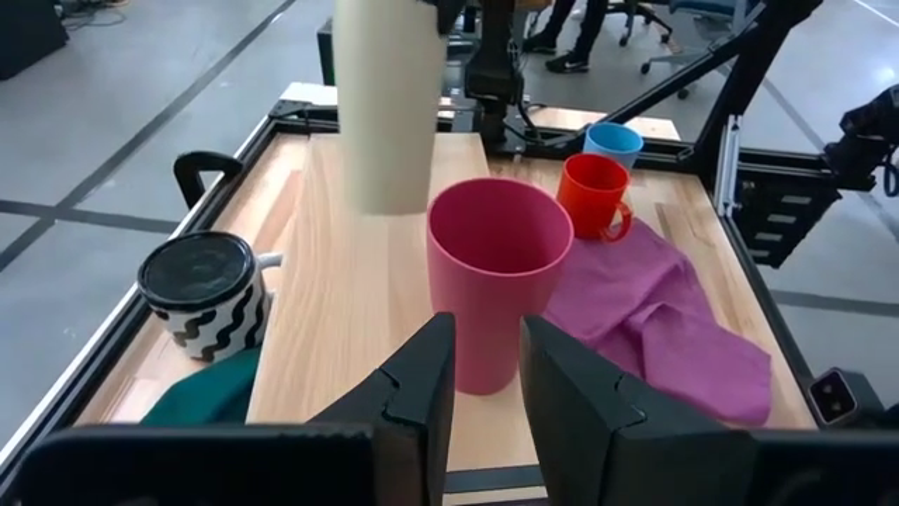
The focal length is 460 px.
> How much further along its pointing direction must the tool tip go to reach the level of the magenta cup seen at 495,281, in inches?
4.1
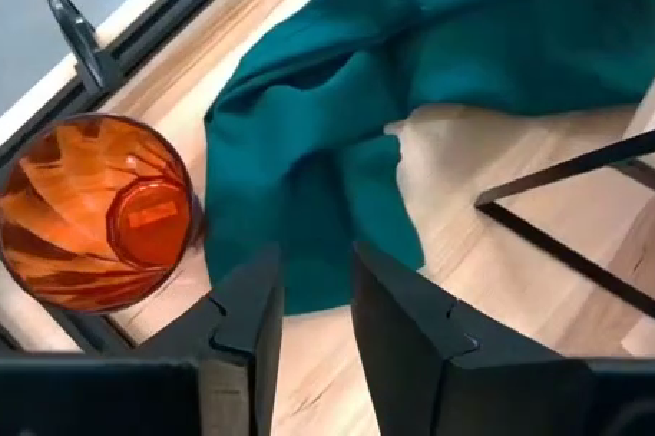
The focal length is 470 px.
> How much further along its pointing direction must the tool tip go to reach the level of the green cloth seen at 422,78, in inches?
7.7
